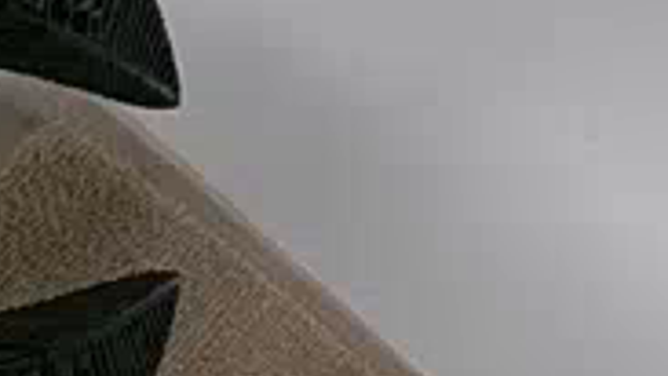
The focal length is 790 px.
Operator: What is the depth value of the point at (111, 155)? No need to be exact. Tell me briefly.
Robot: The depth is 23 centimetres.
Operator: what's the gap in depth from the point at (187, 253) to the point at (596, 348)
No need to be exact. Tell me briefly.
Robot: Just about 5 centimetres.
Operator: How far back from the lens is the point at (282, 242)? No need to be exact. Tell me briefly.
Robot: Somewhere near 24 centimetres.
Operator: Estimate, in the real 3D scene, the distance from the point at (260, 173) to the point at (596, 348). No need to be exact. Tell me briefly.
Robot: Roughly 14 centimetres.
Operator: Estimate the distance that separates the point at (523, 246) and the point at (282, 242). No need to be exact. Tell me briefly.
Robot: Approximately 9 centimetres.
Operator: What depth does the camera see the point at (341, 133) at? No need to be exact. Tell me briefly.
Robot: The point at (341, 133) sits about 25 centimetres away.
